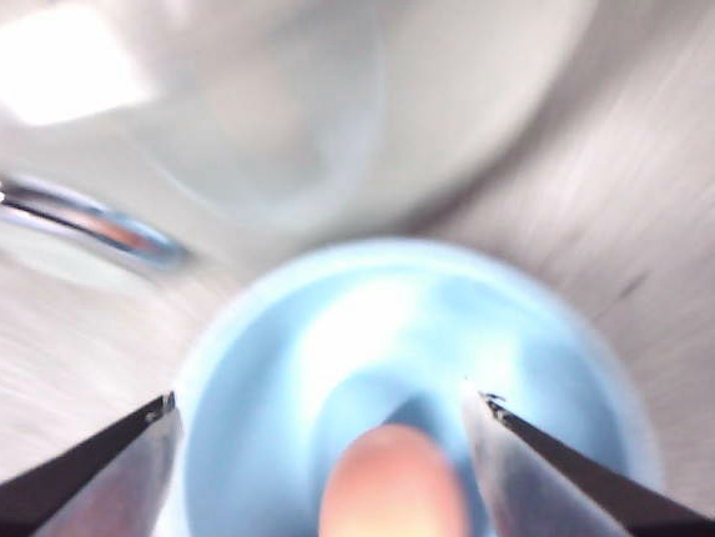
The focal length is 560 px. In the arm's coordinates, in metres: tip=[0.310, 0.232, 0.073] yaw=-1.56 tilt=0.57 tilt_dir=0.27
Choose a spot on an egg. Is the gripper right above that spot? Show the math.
Egg: at (398, 506)
Spot straight below the gripper: (348, 405)
Gap right in the image ≈ 0.017 m
Gap up in the image ≈ -0.026 m
Image right, in the arm's axes = (cos(yaw), sin(yaw)) = (cos(-1.56), sin(-1.56)) = (0.011, -1.000)
Image up, in the arm's axes = (-sin(yaw), cos(yaw)) = (1.000, 0.011)
Move = gap right · image right + gap up · image up = 0.017 · (0.011, -1.000) + (-0.026) · (1.000, 0.011) = (-0.026, -0.017) m
Target = tip + move = (0.310, 0.232) + (-0.026, -0.017) = (0.284, 0.215) m
Distance to move = √((-0.026)² + (-0.017)²) = 0.031 m
Lined up (within 0.02 m)? 0.031 ≥ 0.02, so no
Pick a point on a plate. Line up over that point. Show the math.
Plate: at (291, 375)
Spot straight below the gripper: (348, 405)
Gap right in the image ≈ -0.016 m
Gap up in the image ≈ 0.009 m
Image right, in the arm's axes = (cos(yaw), sin(yaw)) = (cos(-1.56), sin(-1.56)) = (0.011, -1.000)
Image up, in the arm's axes = (-sin(yaw), cos(yaw)) = (1.000, 0.011)
Move = gap right · image right + gap up · image up = -0.016 · (0.011, -1.000) + 0.009 · (1.000, 0.011) = (0.009, 0.016) m
Target = tip + move = (0.310, 0.232) + (0.009, 0.016) = (0.319, 0.248) m
Distance to move = √(0.009² + 0.016²) = 0.018 m
Already lined up (within 0.02 m)? 0.018 < 0.02, so yes
